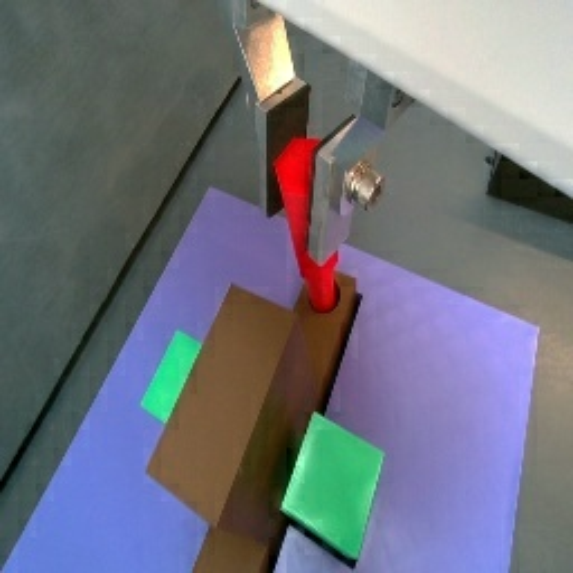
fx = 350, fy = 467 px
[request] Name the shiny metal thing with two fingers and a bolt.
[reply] A robot gripper.
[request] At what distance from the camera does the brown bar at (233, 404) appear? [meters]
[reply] 0.120
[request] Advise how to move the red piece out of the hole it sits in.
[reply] Grip firmly, pull straight out.
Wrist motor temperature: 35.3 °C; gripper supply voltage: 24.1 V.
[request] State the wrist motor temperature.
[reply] The wrist motor temperature is 35.3 °C.
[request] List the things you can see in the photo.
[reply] There is a metal gripper, a red peg-like piece, brown blocks, green blocks and a purple-blue board on a grey surface.
